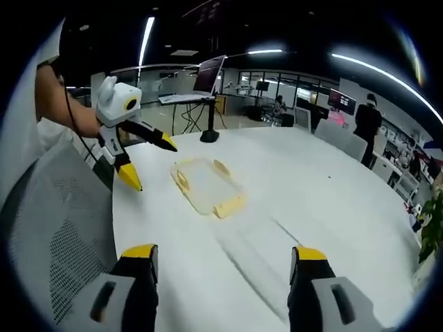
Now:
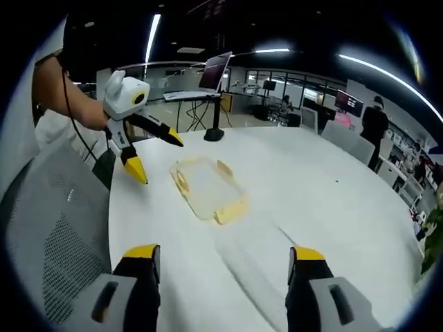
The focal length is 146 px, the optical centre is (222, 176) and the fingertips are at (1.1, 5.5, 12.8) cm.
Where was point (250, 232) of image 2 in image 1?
[249, 225]
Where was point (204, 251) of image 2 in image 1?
[206, 243]
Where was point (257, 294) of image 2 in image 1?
[256, 278]
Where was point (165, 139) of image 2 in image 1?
[159, 145]
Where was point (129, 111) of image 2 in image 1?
[122, 117]
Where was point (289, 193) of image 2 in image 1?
[284, 189]
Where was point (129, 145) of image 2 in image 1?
[122, 152]
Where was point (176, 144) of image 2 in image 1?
[170, 149]
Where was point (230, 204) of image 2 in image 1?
[228, 200]
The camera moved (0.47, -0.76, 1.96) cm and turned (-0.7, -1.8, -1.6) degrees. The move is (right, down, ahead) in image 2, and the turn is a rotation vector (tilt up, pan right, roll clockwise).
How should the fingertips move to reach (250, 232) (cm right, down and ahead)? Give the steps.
In image 1: (249, 225)
Lens distortion: small
Corrected for the turn = (249, 225) rotated by (0.7, 1.8, 1.6) degrees = (252, 224)
Parallax in y = 224 - 232 = -8 px, too small to triangulate
Depth ≈ 21.6 cm
Right of the camera ≈ 4.5 cm
Down from the camera ≈ 8.9 cm
From the fingertips = (right, down, depth) - fingertips = (4.5, 8.9, 21.6) - (1.1, 5.5, 12.8) = (3.4, 3.4, 8.8) cm
Between the fingers? no
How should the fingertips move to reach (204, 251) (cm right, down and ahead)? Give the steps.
In image 1: (206, 243)
Lens distortion: too large to triangulate
Depth ≈ 18.3 cm
Right of the camera ≈ -2.5 cm
Down from the camera ≈ 10.4 cm
From the fingertips = (right, down, depth) - fingertips = (-2.5, 10.4, 18.3) - (1.1, 5.5, 12.8) = (-3.6, 4.9, 5.5) cm
Between the fingers? no
